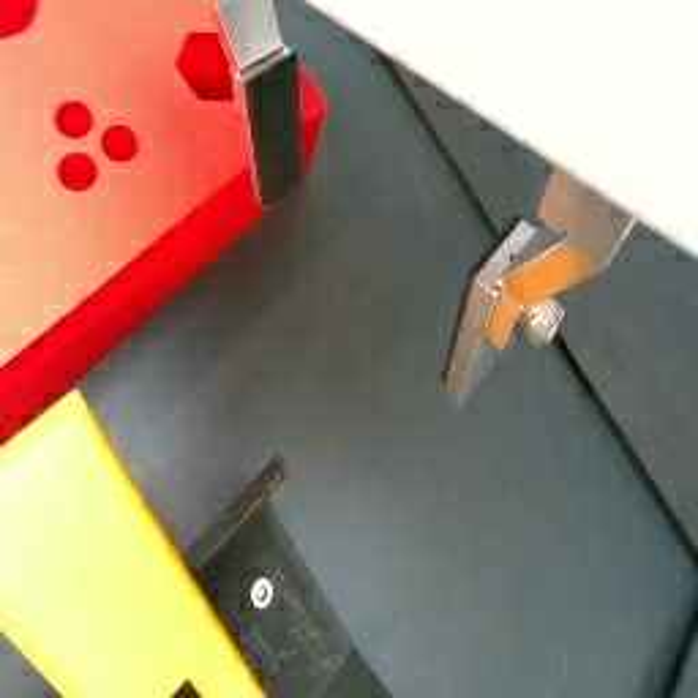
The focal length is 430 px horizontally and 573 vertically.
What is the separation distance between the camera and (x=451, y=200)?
0.30m

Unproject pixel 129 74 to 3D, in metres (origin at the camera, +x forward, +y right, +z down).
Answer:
(0.197, -0.099, -0.096)

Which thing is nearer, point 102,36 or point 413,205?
point 102,36

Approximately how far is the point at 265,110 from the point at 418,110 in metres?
0.20

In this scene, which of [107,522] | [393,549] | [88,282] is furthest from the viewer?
[393,549]

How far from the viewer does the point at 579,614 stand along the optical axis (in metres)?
0.25

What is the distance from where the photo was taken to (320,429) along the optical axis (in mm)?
234

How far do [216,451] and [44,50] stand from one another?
15.7cm

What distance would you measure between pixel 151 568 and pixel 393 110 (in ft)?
0.89

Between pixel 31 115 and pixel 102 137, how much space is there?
0.03 meters

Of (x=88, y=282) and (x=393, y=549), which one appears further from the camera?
(x=393, y=549)

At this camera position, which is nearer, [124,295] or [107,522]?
[107,522]

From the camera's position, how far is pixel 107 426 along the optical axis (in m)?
0.20

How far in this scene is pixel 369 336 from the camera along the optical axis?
25.7cm

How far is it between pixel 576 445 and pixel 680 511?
2.96 inches

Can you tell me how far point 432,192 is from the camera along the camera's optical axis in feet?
0.98

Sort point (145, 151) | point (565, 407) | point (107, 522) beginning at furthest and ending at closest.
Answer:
point (565, 407)
point (145, 151)
point (107, 522)

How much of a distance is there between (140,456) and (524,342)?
0.24 metres

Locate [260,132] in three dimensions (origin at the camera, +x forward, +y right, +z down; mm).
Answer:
(149, -28, -57)

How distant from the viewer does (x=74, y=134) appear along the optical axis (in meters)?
0.19

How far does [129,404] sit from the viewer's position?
20.8cm

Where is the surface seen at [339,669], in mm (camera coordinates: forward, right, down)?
(201, -1, 114)

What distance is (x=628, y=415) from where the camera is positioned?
0.929 feet
